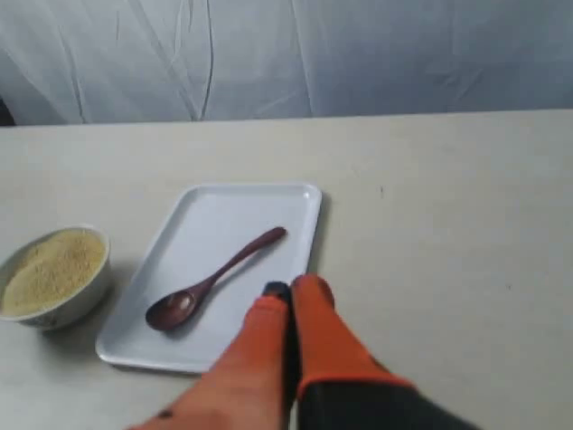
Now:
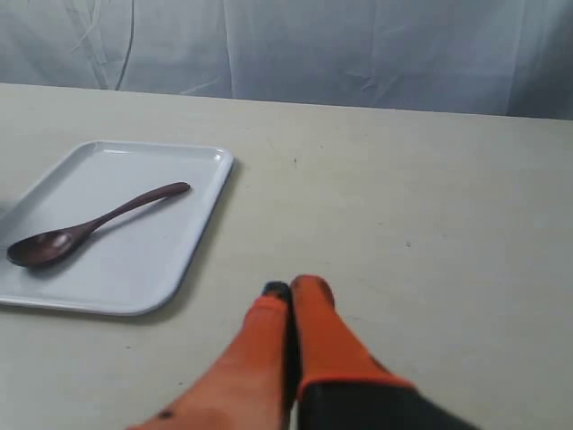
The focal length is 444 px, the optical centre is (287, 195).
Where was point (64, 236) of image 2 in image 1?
[188, 297]
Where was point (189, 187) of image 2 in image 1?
[285, 232]
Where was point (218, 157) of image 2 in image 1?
[307, 194]
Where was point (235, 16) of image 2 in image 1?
[306, 31]
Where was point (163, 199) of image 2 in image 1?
[264, 247]
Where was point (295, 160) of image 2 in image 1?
[382, 189]
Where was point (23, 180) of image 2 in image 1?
[144, 234]
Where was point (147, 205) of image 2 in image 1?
[252, 256]
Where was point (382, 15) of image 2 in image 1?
[461, 9]
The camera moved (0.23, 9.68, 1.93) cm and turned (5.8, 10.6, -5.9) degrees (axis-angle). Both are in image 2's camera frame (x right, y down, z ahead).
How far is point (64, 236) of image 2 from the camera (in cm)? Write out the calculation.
In image 1: (188, 297)
Lens distortion: small
Corrected for the turn = (188, 297) rotated by (-5.8, -10.6, 5.9) degrees = (79, 338)
Disparity in y = 338 - 236 = 102 px
Pixels from centre = 338 - 195 = 143 px
Depth = (focal length · move down - pixels from centre · move ahead) / disparity = (444 · 9.68 - 143 · 1.93) / 102 = (4297.92 - 275.99) / 102 = 4021.93 / 102 = 39.4 cm
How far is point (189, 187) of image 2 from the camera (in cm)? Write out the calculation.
In image 1: (285, 232)
Lens distortion: small
Corrected for the turn = (285, 232) rotated by (-5.8, -10.6, 5.9) degrees = (195, 274)
Disparity in y = 274 - 187 = 87 px
Pixels from centre = 274 - 195 = 79 px
Depth = (focal length · move down - pixels from centre · move ahead) / disparity = (444 · 9.68 - 79 · 1.93) / 87 = (4297.92 - 152.47) / 87 = 4145.45 / 87 = 47.6 cm
